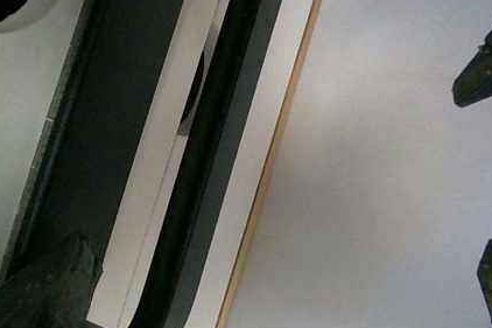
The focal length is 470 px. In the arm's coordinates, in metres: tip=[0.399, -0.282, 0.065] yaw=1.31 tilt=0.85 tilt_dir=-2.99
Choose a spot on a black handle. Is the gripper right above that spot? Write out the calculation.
Black handle: at (216, 137)
Spot straight below the gripper: (376, 267)
Offset right in the picture ≈ -0.008 m
Offset up in the picture ≈ 0.021 m
Picture right, in the arm's axes = (cos(yaw), sin(yaw)) = (cos(1.31), sin(1.31)) = (0.258, 0.966)
Picture up, in the arm's axes = (-sin(yaw), cos(yaw)) = (-0.966, 0.258)
Move = offset right × picture right + offset up × picture up = -0.008 × (0.258, 0.966) + 0.021 × (-0.966, 0.258) = (-0.022, -0.002) m
Goal = tip + move = (0.399, -0.282) + (-0.022, -0.002) = (0.377, -0.284) m
Length of the move = √((-0.022)² + (-0.002)²) = 0.022 m
Lined up (within 0.02 m)? 0.022 ≥ 0.02, so no
